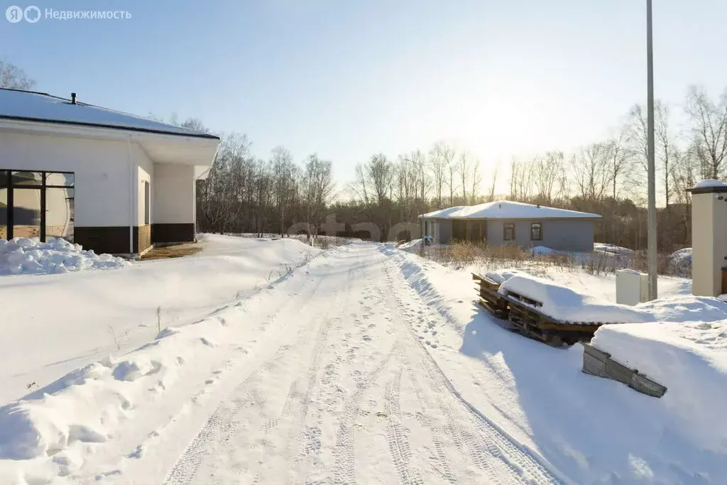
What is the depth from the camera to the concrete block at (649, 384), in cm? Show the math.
Opposite edges: (630, 377), (663, 395)
Physical size across the view ≈ 34.6 cm
Size in pixels = √((663 - 630)² + (395 - 377)²) = 38 px
Focal length ≈ 390 px
Depth = focal length · physical size / size in pixels = 390 · 34.6 / 38 = 355.1 cm
